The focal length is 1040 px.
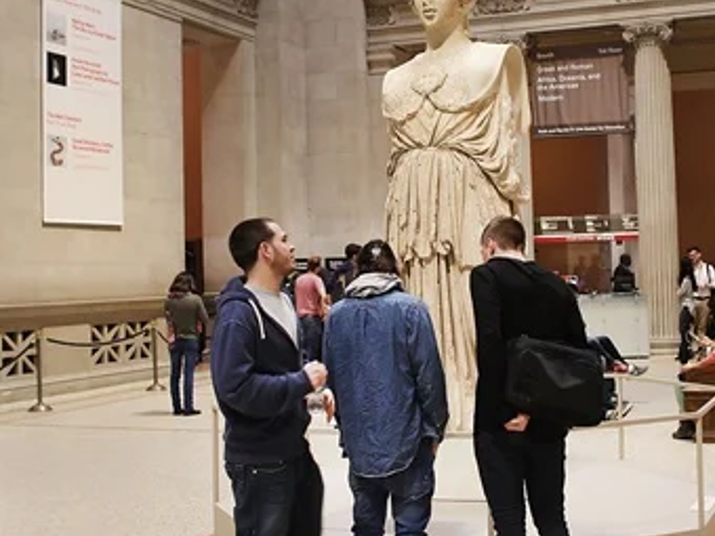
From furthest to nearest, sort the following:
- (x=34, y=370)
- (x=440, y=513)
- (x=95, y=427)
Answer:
(x=34, y=370), (x=95, y=427), (x=440, y=513)

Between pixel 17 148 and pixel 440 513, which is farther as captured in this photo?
pixel 17 148

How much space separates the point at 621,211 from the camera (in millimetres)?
25636

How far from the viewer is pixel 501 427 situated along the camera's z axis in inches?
144

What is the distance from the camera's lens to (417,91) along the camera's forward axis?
566cm

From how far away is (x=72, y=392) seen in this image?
45.5ft

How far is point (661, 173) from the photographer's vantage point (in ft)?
59.1

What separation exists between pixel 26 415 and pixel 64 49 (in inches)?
203

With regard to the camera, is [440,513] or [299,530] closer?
[299,530]

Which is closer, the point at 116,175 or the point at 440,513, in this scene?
the point at 440,513

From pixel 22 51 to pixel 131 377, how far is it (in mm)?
4623

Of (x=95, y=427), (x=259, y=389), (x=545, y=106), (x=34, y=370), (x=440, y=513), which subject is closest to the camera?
(x=259, y=389)

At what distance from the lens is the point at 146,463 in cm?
842

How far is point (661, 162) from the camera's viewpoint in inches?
710

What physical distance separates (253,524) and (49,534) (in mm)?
2924

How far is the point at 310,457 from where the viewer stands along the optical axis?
3.82 m

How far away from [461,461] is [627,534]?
1.44 meters

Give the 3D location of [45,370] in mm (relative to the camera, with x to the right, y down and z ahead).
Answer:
(-3949, 1313, 13626)

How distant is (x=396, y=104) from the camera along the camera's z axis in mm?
5740

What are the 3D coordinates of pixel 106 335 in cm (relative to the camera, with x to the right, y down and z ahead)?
(-347, 94, 1484)

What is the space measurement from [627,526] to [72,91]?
1147 centimetres

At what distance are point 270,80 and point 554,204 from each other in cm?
859

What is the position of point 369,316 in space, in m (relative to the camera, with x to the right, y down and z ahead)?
(0.05, 0.18, 3.85)
